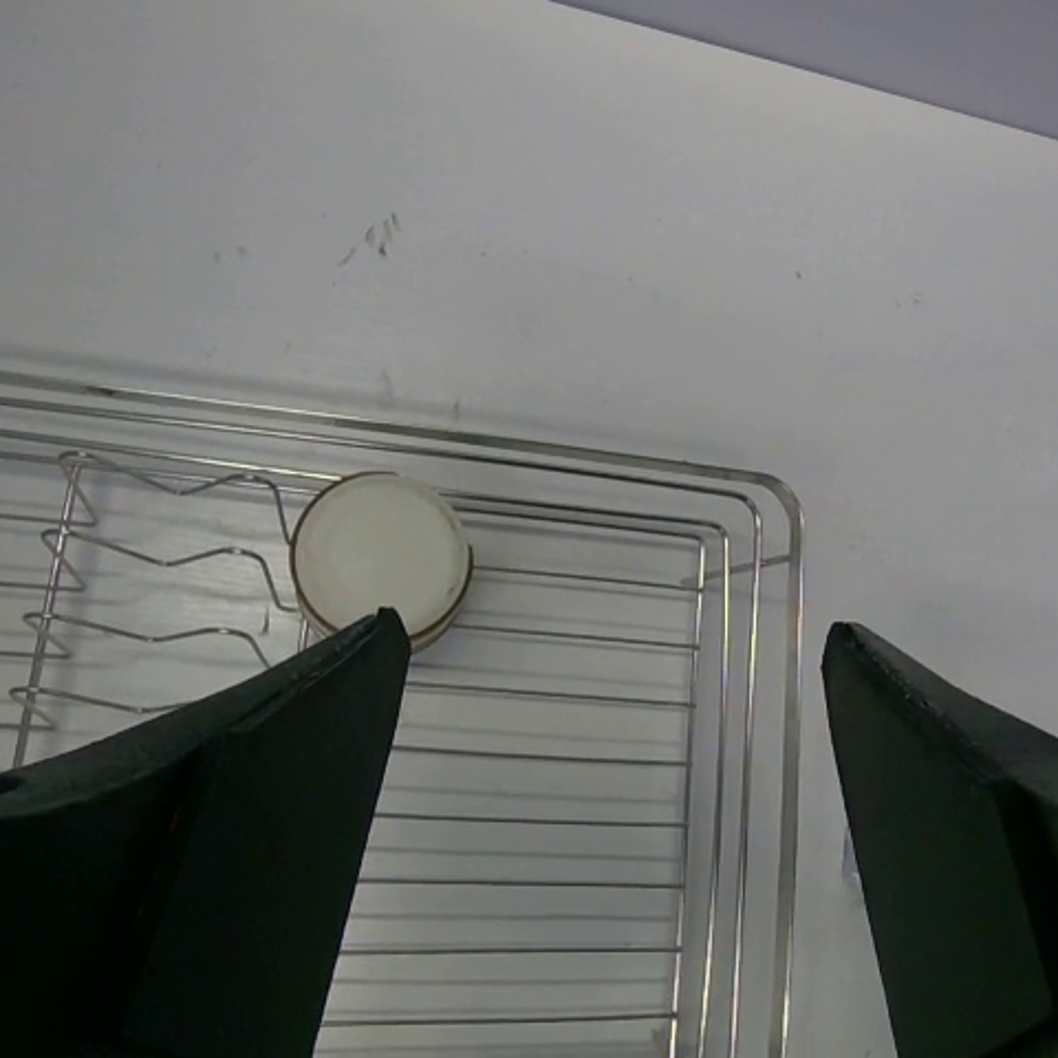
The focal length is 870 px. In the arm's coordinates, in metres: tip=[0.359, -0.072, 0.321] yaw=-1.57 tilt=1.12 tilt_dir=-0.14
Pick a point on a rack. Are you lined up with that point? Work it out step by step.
Rack: at (574, 891)
Where the gripper would land, going straight down: (470, 692)
Offset right in the picture ≈ 0.058 m
Offset up in the picture ≈ -0.098 m
Picture right, in the arm's axes = (cos(yaw), sin(yaw)) = (cos(-1.57), sin(-1.57)) = (0.001, -1.000)
Picture up, in the arm's axes = (-sin(yaw), cos(yaw)) = (1.000, 0.001)
Move = offset right · picture right + offset up · picture up = 0.058 · (0.001, -1.000) + (-0.098) · (1.000, 0.001) = (-0.098, -0.058) m
Target = tip + move = (0.359, -0.072) + (-0.098, -0.058) = (0.261, -0.130) m
Length of the move = √((-0.098)² + (-0.058)²) = 0.114 m
Lined up (within 0.02 m)? 0.114 ≥ 0.02, so no
